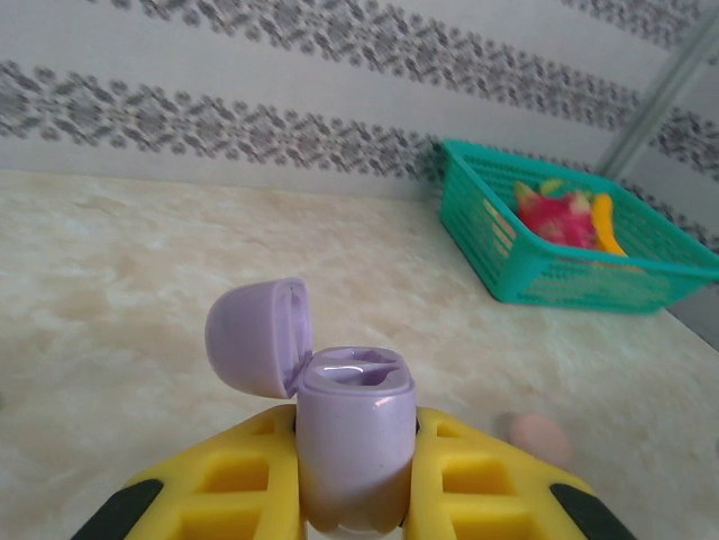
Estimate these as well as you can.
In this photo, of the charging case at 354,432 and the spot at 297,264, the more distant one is the spot at 297,264.
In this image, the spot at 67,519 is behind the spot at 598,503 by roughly sixteen centimetres.
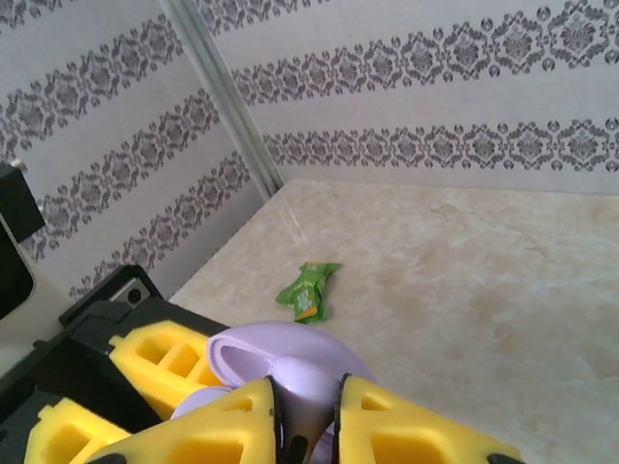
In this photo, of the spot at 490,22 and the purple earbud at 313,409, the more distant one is the spot at 490,22.
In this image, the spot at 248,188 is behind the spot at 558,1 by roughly forty-seven centimetres.
